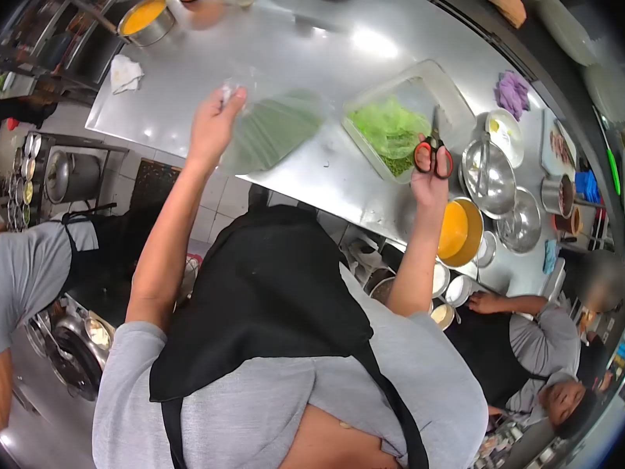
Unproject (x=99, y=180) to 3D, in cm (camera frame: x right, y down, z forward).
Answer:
(-142.6, -37.6, 111.1)

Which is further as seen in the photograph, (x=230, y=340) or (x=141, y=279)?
(x=141, y=279)

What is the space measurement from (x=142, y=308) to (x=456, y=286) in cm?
91.4

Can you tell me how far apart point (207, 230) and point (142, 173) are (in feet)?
2.189

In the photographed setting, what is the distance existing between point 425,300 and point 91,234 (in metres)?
1.049

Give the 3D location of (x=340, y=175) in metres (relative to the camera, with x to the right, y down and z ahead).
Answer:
(0.078, -0.163, 0.651)

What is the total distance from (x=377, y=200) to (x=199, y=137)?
0.513 metres

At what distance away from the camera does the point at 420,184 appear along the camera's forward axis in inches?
17.67

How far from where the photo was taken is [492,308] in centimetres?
73.2

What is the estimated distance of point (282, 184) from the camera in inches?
24.86

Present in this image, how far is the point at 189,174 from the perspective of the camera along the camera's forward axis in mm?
291

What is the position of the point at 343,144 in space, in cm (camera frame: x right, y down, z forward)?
(8.8, -24.9, 63.4)

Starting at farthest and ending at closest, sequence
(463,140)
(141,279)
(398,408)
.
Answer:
1. (463,140)
2. (141,279)
3. (398,408)

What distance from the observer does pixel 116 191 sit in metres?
1.395

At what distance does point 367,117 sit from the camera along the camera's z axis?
0.548 meters

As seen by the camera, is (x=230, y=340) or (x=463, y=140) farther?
(x=463, y=140)

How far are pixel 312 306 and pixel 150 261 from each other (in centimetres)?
25.3

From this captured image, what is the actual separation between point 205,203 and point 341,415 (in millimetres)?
1487

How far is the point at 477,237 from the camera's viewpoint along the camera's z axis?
61.7 centimetres

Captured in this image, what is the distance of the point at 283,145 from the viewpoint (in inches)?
20.33

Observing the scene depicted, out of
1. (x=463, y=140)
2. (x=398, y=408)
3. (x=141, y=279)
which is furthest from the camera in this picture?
(x=463, y=140)

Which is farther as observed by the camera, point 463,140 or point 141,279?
point 463,140

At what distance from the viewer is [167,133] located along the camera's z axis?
1.877ft
